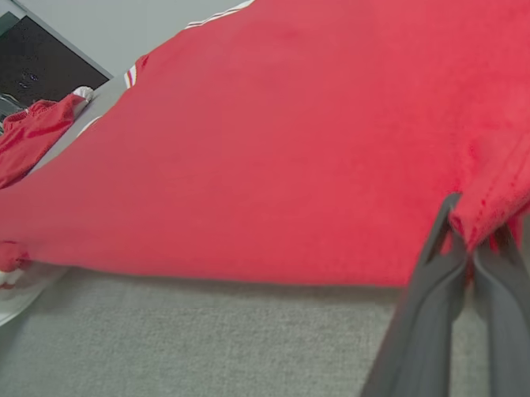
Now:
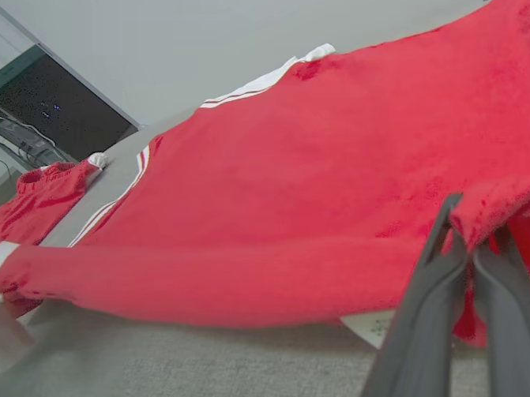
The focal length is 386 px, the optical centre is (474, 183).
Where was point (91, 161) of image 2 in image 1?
[77, 93]
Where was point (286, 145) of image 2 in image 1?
[270, 37]
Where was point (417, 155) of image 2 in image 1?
[395, 18]
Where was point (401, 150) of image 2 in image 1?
[380, 18]
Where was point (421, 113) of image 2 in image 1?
out of view
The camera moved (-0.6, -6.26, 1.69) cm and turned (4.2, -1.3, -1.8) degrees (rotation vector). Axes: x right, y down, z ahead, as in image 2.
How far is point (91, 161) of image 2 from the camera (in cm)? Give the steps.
Match in image 1: (77, 93)
Lens distortion: too large to triangulate
Depth by eye: about 44.1 cm
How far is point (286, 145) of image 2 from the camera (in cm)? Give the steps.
Match in image 1: (270, 37)
Lens distortion: small
With the camera's turn undone = (270, 37) rotated by (-4.2, 1.3, 1.8) degrees = (290, 64)
Parallax in y = 64 - 145 = -81 px
Pixels from centre = 64 - 183 = -119 px
Depth = (focal length * move down - pixels from centre * move ahead) / parallax = (386 * (-6.26) - (-119) * 1.69) / (-81) = (-2416.36 - (-201.11)) / (-81) = -2215.25 / (-81) = 27.3 cm
